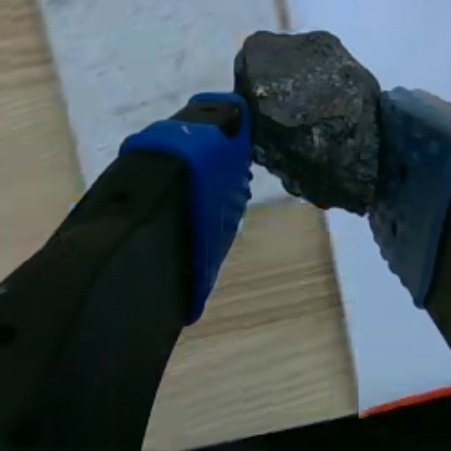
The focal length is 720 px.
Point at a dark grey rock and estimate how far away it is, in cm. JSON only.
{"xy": [312, 98], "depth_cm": 12.3}
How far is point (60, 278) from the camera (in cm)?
8.5
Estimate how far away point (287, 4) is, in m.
0.199
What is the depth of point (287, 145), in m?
0.126
